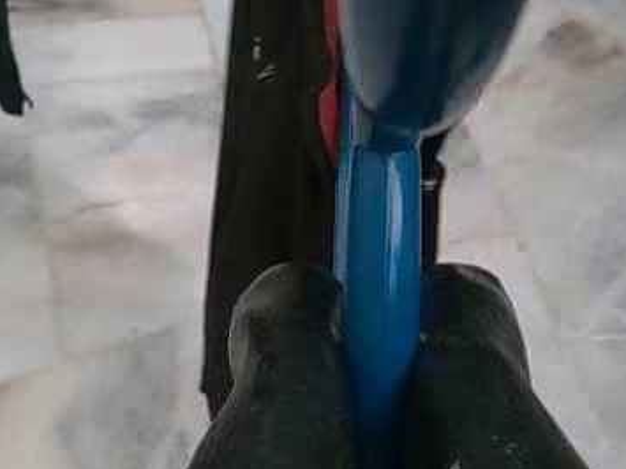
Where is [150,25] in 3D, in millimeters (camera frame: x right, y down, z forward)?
(-245, -314, 1087)

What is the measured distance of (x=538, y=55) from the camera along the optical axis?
1.059 metres

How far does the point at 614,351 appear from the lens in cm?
84.3

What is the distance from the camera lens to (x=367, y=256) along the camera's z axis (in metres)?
0.079

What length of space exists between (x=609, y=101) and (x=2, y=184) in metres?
0.849

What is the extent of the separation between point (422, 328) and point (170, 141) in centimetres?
93.4

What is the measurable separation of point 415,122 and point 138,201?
0.894m

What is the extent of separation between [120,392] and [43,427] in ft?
0.309

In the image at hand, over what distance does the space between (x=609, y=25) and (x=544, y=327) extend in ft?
1.678

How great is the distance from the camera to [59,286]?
0.877 metres

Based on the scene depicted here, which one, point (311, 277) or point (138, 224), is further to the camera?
point (138, 224)

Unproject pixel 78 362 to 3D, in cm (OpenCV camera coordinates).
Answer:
(-27.9, 15.2, 83.1)

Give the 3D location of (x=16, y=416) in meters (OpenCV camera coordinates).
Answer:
(-0.341, 0.210, 0.798)

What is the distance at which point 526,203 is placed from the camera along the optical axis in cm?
94.0

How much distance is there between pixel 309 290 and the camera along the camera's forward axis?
8.7 cm

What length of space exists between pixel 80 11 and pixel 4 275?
0.452m

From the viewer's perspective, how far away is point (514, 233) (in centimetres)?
92.0

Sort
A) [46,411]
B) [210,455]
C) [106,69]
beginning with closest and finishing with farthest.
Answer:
1. [210,455]
2. [46,411]
3. [106,69]

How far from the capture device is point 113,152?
97.3 cm

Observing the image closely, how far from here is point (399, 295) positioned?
7.8cm

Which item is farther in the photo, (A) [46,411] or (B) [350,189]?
(A) [46,411]

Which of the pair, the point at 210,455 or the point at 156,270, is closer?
the point at 210,455

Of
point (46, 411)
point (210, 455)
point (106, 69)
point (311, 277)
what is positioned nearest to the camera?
point (210, 455)
